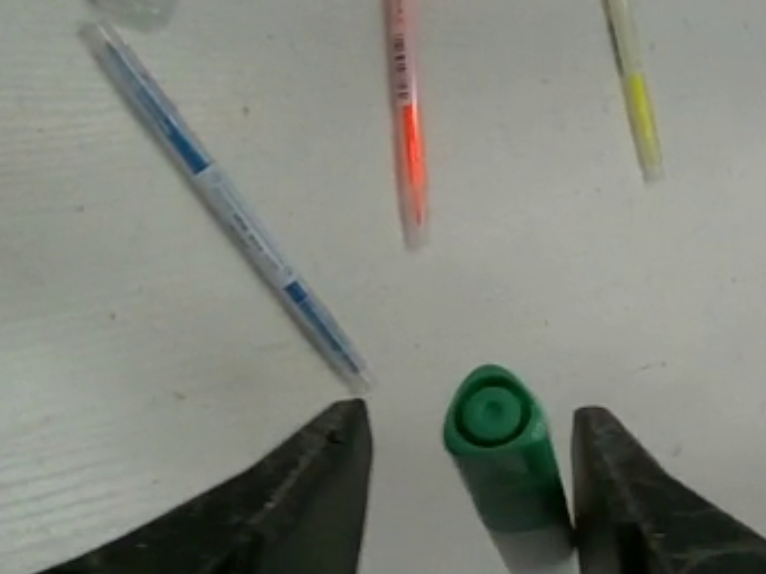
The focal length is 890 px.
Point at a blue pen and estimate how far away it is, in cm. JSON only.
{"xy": [127, 73], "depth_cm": 27.3}
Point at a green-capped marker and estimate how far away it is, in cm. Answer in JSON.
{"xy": [499, 433], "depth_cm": 10.7}
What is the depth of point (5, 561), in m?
0.262
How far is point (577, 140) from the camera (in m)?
0.406
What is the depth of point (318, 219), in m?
0.323
